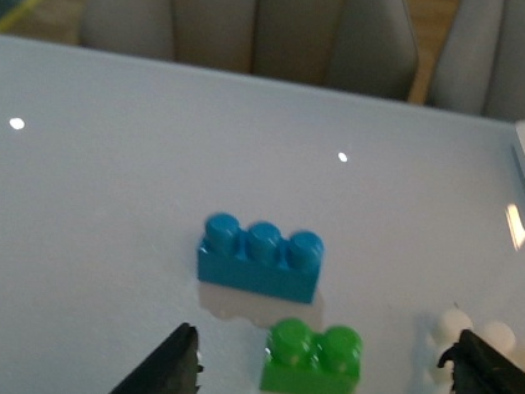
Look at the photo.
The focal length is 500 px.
[INFO] the blue brick at (253, 260) offset from the jaw tips along pointing direction: 238 millimeters
[INFO] the green brick at (309, 363) offset from the jaw tips along pointing direction: 159 millimeters
[INFO] the blue brick at (253, 260) left-right relation to gripper: left
[INFO] Camera frame vertical offset sign from the tool axis for the green brick at (309, 363): down
